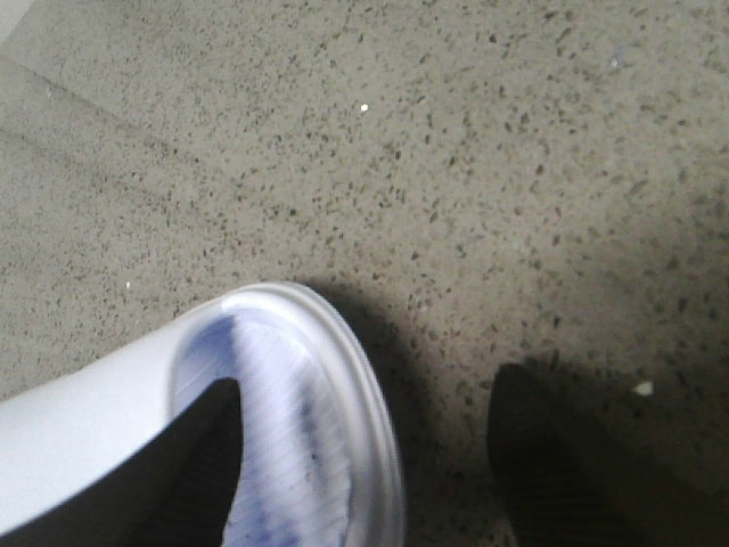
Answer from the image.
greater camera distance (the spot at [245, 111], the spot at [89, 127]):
The spot at [89, 127].
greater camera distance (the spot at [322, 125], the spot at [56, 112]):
The spot at [56, 112].
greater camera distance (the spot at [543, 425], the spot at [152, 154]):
The spot at [152, 154].
